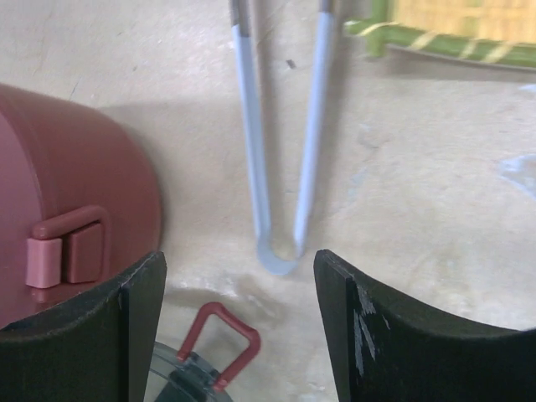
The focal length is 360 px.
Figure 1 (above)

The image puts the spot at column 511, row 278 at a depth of 180 millimetres.
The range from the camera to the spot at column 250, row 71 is 200 millimetres.
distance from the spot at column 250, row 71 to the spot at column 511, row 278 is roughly 167 millimetres
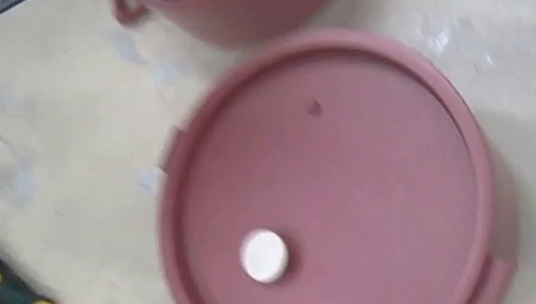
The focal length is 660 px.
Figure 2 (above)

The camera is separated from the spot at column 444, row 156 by 246 millimetres.
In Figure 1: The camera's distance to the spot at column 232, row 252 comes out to 221 millimetres.
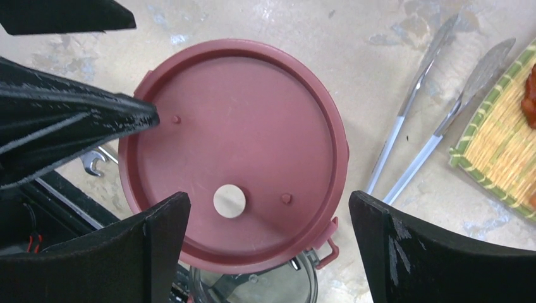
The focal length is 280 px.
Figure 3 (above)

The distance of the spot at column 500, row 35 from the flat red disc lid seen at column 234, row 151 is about 320 millimetres.
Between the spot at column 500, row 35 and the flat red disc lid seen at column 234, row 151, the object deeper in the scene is the spot at column 500, row 35.
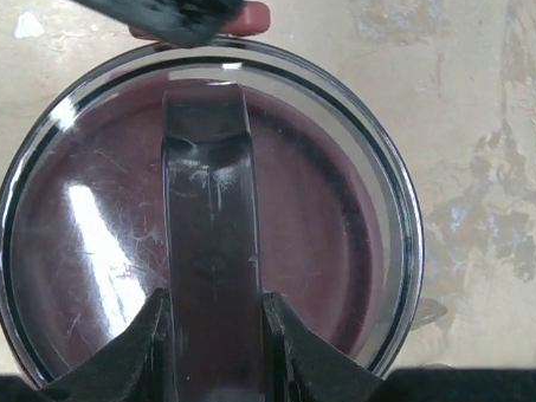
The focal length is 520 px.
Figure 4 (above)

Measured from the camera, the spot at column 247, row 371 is 134 millimetres away.
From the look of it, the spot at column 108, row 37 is 337 millimetres from the camera.
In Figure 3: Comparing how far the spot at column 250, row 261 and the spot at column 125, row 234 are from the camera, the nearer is the spot at column 125, row 234.
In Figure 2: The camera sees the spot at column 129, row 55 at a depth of 459 millimetres.
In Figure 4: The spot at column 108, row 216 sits 163 millimetres from the camera.
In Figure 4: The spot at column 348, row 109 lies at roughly 168 millimetres from the camera.
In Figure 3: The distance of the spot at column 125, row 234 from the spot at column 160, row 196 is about 105 millimetres.
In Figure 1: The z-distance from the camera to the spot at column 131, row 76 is 234 millimetres.
